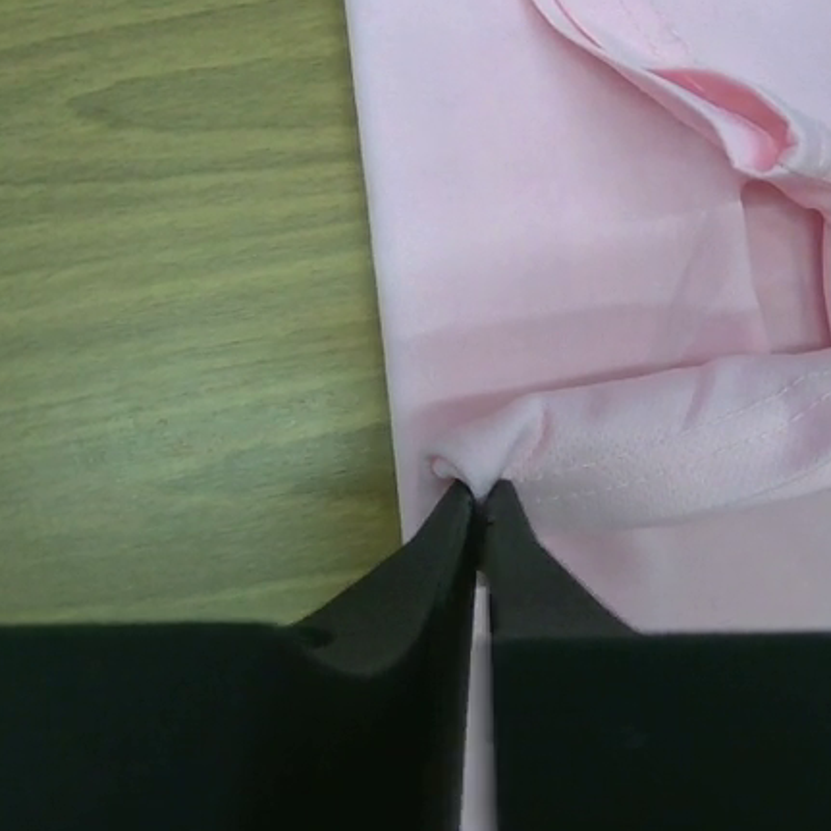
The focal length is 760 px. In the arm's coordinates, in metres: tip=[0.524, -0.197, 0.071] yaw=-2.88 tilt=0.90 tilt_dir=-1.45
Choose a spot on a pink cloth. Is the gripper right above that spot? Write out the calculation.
Pink cloth: at (747, 214)
Where the gripper would land: (478, 494)
Offset right in the image ≈ 0.075 m
Offset up in the image ≈ 0.069 m
Image right, in the arm's axes = (cos(yaw), sin(yaw)) = (cos(-2.88), sin(-2.88)) = (-0.966, -0.259)
Image up, in the arm's axes = (-sin(yaw), cos(yaw)) = (0.259, -0.966)
Move = offset right × image right + offset up × image up = 0.075 × (-0.966, -0.259) + 0.069 × (0.259, -0.966) = (-0.055, -0.086) m
New position = tip + move = (0.524, -0.197) + (-0.055, -0.086) = (0.469, -0.283) m
Length of the move = √((-0.055)² + (-0.086)²) = 0.102 m
Lined up (within 0.02 m)? 0.102 ≥ 0.02, so no
